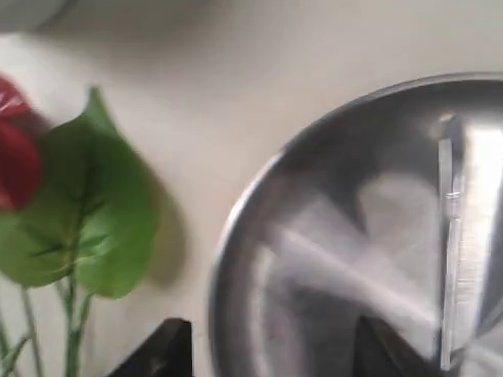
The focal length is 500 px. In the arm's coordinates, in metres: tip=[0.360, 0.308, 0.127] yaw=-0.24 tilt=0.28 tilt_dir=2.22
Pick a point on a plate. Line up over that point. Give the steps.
Plate: pixel (337, 236)
Going straight down, the gripper lands at: (329, 240)
Offset right in the picture ≈ 0.004 m
Offset up in the picture ≈ 0.002 m
Picture right, in the arm's axes = (cos(yaw), sin(yaw)) = (cos(-0.24), sin(-0.24)) = (0.971, -0.238)
Picture up, in the arm's axes = (-sin(yaw), cos(yaw)) = (0.238, 0.971)
Move = offset right × picture right + offset up × picture up = 0.004 × (0.971, -0.238) + 0.002 × (0.238, 0.971) = (0.004, 0.001) m
New position = tip + move = (0.360, 0.308) + (0.004, 0.001) = (0.364, 0.309) m
Distance to move = √(0.004² + 0.001²) = 0.004 m
Lined up already (within 0.02 m)? 0.004 < 0.02, so yes
